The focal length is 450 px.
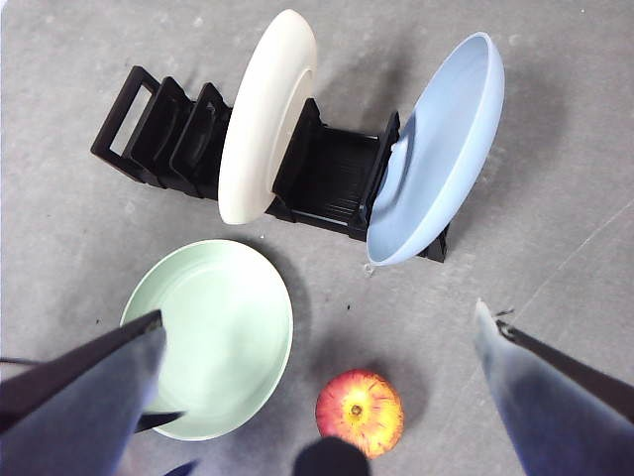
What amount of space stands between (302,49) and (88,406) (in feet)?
1.078

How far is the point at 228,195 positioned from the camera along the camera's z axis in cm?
34.7

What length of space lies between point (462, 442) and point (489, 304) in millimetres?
122

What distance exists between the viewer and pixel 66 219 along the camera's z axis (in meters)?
0.590

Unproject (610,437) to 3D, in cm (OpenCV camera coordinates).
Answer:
(5.2, 3.6, 8.1)

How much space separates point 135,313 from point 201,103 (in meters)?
0.240

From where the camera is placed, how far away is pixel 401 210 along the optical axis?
432mm

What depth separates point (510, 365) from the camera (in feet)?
0.367

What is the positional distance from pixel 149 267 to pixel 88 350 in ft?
1.512

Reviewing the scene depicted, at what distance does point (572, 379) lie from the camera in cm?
9.2

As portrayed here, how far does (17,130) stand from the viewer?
2.207 feet

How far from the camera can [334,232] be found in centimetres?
48.0

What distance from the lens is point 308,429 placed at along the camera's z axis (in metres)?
0.423

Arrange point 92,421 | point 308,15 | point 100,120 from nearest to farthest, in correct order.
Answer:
point 92,421 < point 308,15 < point 100,120

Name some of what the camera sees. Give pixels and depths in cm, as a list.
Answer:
- apple [361, 413]: 35.5 cm
- rack [158, 134]: 50.2 cm
- cream-white plate [264, 115]: 33.3 cm

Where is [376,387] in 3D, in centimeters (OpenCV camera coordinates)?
(4.2, 12.2, 36.2)

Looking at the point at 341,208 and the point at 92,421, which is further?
the point at 341,208

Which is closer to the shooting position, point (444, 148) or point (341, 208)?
point (444, 148)
